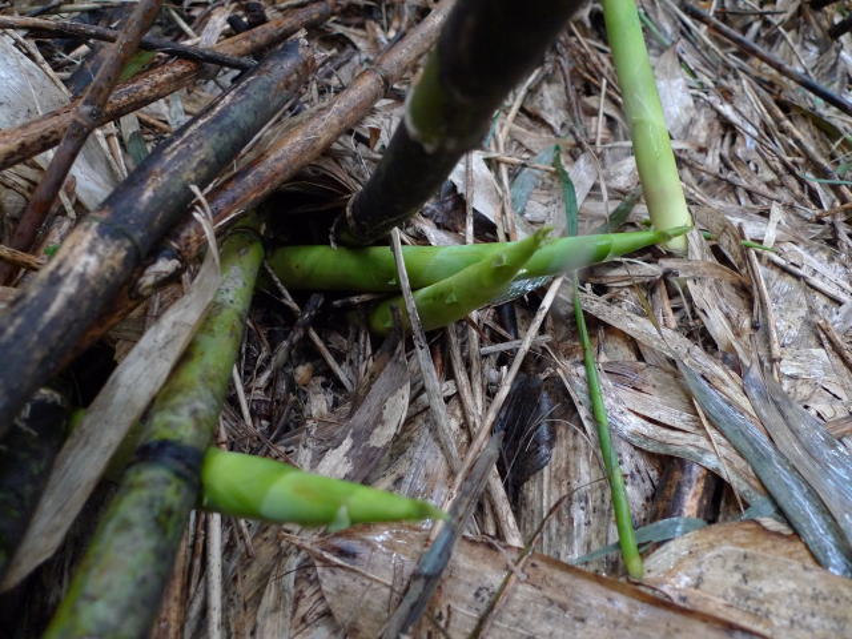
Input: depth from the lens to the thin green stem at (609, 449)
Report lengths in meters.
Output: That's 0.386 m.
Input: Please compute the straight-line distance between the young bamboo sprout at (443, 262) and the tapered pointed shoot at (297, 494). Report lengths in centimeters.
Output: About 15.0 cm, straight-line.
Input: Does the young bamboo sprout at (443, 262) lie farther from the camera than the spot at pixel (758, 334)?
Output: no
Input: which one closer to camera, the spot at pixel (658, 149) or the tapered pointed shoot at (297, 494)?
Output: Pretty sure it's the tapered pointed shoot at (297, 494).
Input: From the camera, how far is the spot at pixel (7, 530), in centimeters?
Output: 29.3 cm, roughly.
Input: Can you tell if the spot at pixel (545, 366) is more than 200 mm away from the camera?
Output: yes
